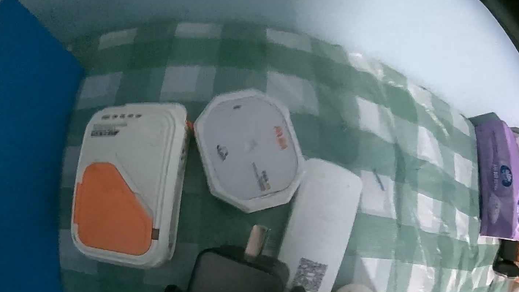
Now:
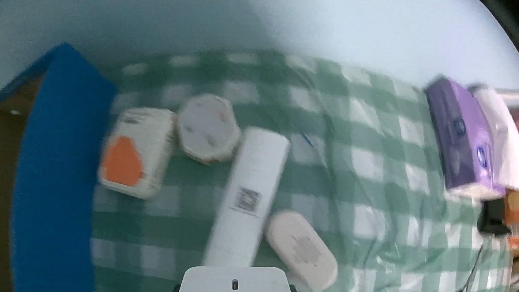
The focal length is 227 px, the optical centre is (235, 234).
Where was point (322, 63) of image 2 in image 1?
[387, 70]
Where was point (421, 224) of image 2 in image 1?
[458, 275]
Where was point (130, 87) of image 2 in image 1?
[109, 66]
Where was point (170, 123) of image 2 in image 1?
[186, 139]
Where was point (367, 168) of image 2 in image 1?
[427, 217]
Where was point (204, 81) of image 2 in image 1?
[233, 65]
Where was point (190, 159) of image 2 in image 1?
[216, 199]
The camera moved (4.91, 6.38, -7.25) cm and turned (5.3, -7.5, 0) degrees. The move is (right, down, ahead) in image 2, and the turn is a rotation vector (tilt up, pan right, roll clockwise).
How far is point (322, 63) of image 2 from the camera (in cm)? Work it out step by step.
In image 1: (387, 70)
Lens distortion: too large to triangulate
Depth by eye ≈ 19.1 cm
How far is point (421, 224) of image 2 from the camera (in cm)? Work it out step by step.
In image 1: (458, 275)
Lens distortion: too large to triangulate
Depth by eye ≈ 18.0 cm
